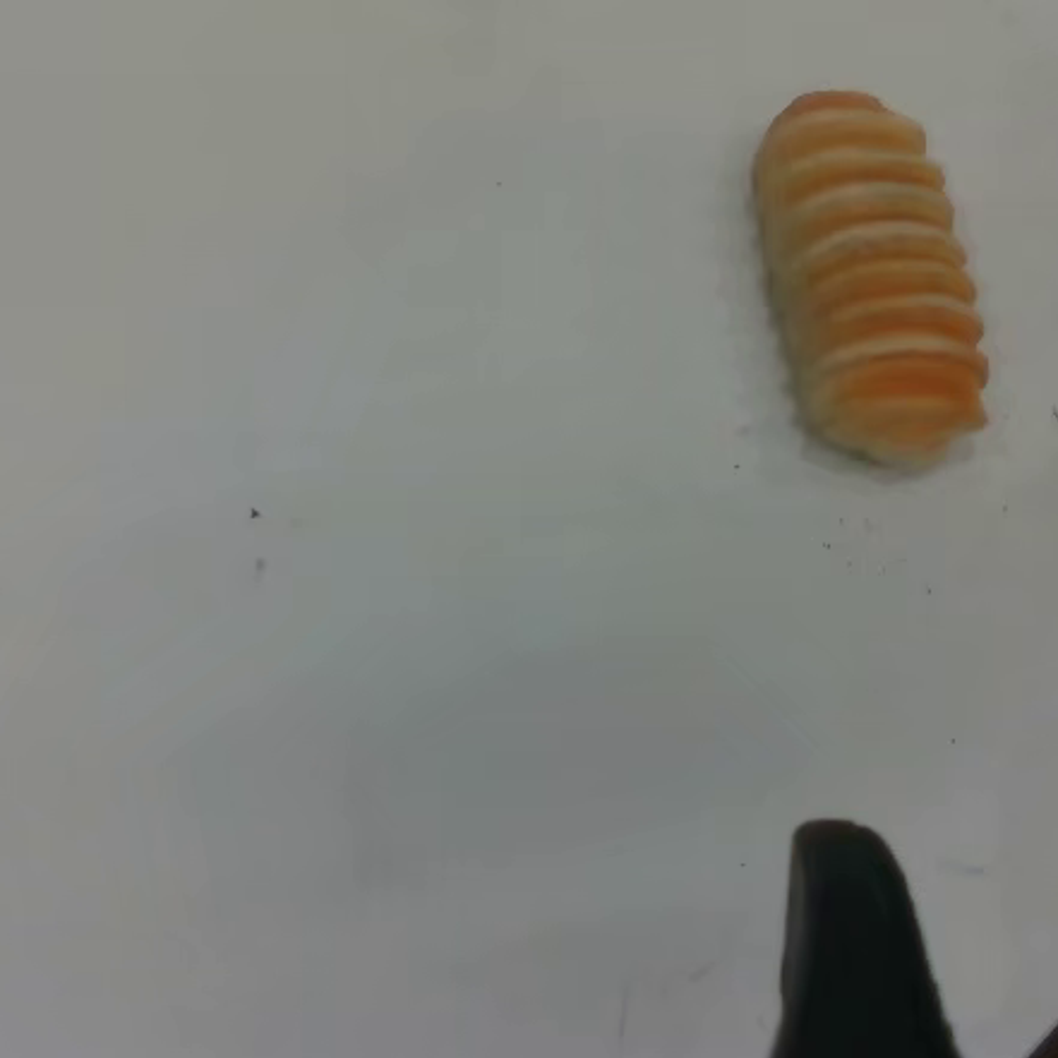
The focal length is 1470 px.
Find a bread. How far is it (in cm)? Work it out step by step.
Location: (874, 293)
Opposite edges: (775, 301), (964, 254)
Size in pixels = sqrt((964 - 775)^2 + (301 - 254)^2) = 195 px
Actual size: about 6.4 cm
Distance = focal length * actual size / size in pixels = 1470 * 6.4 / 195 = 48.2 cm
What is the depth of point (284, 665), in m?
0.469
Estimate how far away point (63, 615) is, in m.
0.483
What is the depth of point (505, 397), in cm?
51.3
